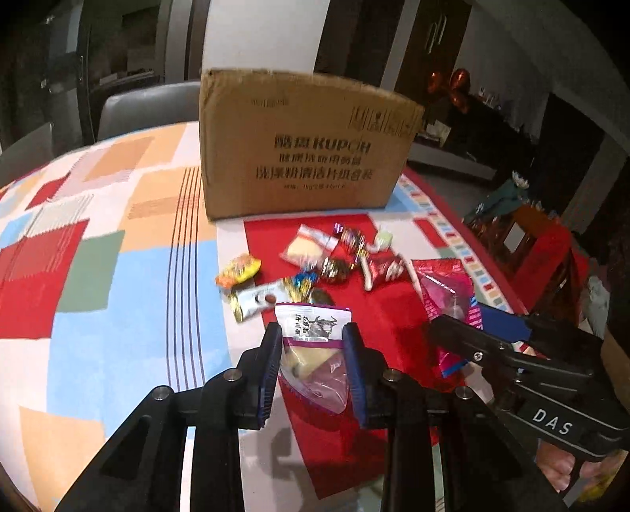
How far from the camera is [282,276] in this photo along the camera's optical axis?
21.6cm

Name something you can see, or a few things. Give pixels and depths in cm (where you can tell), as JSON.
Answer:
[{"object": "white bar", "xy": [257, 299], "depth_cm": 18.4}, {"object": "clear pouch", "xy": [312, 348]}, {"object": "pale wedge packet", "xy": [307, 246], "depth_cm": 23.6}, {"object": "bench", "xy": [116, 284], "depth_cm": 17.0}, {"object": "grey chair", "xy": [144, 105], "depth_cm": 43.7}, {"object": "red packet", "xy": [384, 270], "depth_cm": 22.2}]

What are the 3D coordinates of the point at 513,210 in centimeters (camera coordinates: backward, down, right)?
(-42.3, -11.4, 46.5)

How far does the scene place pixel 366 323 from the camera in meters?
0.198

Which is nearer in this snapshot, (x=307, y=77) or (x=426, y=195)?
(x=307, y=77)

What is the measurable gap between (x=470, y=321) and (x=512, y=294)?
0.223 metres

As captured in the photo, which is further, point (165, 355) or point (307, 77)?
point (307, 77)

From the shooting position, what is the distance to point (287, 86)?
16.6 centimetres

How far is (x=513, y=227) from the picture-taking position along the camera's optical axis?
0.452 meters

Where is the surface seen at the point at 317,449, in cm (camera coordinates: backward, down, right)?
(-12.2, 12.6, 0.2)

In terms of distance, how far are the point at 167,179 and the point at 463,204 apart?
8.613 ft

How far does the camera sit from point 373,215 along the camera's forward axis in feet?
1.023

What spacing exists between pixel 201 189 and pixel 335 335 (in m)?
0.263

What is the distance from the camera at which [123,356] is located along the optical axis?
131mm

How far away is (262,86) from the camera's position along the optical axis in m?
0.159

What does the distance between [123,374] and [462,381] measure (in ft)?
0.928

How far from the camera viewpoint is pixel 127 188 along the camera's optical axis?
268 mm

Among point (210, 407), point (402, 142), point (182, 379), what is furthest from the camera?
point (402, 142)
